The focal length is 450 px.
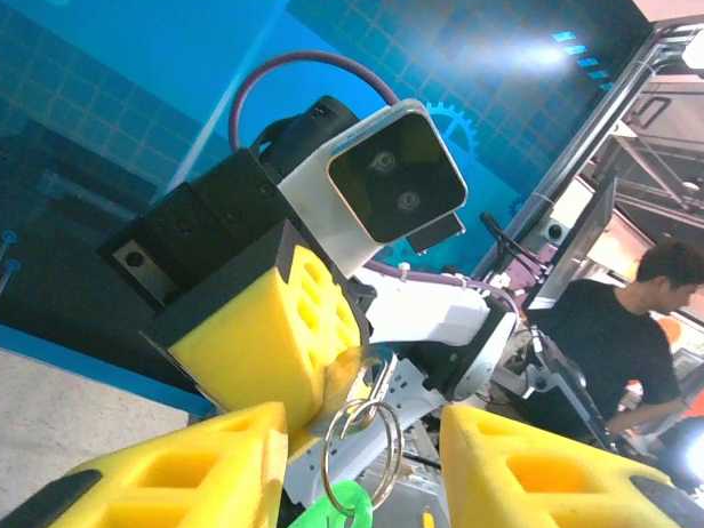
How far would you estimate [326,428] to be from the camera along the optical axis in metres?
0.10

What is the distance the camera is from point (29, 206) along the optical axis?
61.1 cm

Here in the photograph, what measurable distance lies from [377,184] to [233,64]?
52.4 cm

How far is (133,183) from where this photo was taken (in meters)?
0.63

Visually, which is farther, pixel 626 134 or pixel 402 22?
pixel 626 134

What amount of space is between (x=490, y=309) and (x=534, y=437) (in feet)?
1.27

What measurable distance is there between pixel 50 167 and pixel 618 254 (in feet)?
16.59

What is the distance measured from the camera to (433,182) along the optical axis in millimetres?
166

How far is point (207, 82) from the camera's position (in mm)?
602

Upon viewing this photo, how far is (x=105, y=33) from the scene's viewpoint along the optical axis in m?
0.56

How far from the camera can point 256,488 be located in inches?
2.81

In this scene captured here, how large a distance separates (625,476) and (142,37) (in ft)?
2.20

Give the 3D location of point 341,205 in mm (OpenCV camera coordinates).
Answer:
(-4, -24, 179)

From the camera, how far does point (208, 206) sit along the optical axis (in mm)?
156

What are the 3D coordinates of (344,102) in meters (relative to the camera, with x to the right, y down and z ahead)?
(-0.011, -0.237, 0.652)

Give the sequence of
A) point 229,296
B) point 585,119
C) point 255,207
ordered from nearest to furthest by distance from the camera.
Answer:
point 229,296
point 255,207
point 585,119

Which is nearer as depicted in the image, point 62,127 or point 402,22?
point 62,127
